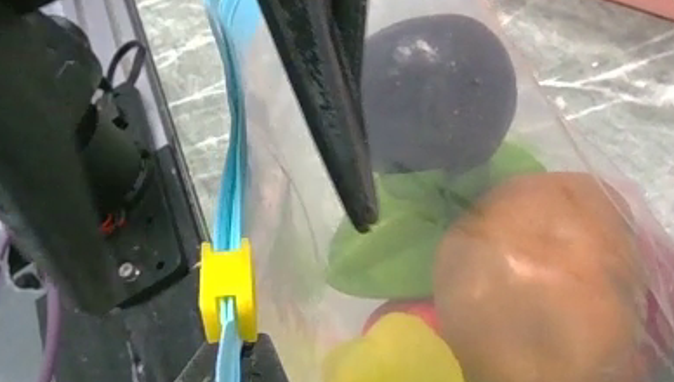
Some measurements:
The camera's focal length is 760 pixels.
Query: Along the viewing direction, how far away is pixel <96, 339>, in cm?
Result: I'd say 46 cm.
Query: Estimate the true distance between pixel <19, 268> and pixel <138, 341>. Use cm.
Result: About 13 cm apart.
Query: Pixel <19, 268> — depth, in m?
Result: Pixel <19, 268> sits about 0.52 m away.
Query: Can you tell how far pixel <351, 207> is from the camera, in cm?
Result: Its depth is about 14 cm.
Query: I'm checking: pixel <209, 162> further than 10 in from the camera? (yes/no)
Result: yes
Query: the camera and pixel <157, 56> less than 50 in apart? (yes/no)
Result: yes
